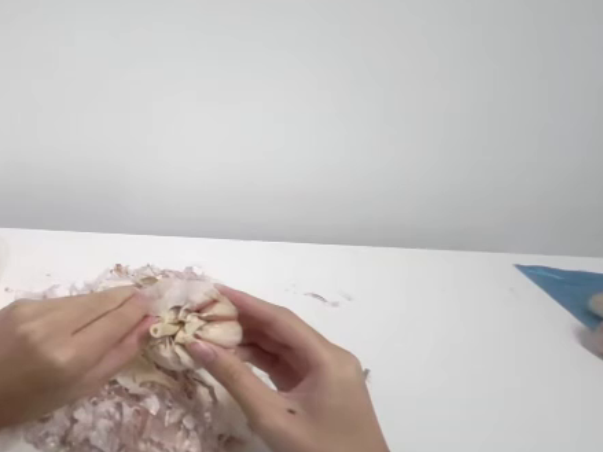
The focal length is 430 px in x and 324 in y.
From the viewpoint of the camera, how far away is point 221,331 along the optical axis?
25.7cm

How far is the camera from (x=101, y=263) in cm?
41.8

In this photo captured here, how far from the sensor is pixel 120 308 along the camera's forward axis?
225 millimetres

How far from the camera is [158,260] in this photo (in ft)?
1.486

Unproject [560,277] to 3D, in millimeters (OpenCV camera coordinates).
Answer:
(256, 64, 642)

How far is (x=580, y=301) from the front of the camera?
60.0cm

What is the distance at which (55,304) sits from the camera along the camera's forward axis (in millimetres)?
196

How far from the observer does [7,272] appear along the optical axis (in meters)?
0.363

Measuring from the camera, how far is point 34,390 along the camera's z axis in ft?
0.586

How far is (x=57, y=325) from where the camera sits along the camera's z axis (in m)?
0.182
